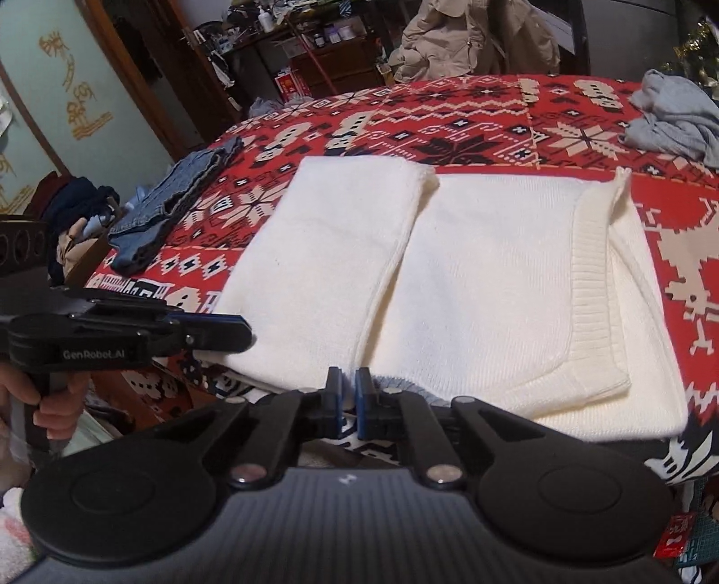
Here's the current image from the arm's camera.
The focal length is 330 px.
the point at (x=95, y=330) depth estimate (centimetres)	13.9
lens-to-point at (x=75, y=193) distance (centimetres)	104.4
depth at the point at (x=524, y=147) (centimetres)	27.3
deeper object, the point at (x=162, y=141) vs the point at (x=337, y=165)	point at (x=162, y=141)
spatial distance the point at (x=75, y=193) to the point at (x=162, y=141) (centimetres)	75.7
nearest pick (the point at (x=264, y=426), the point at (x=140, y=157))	point at (x=264, y=426)
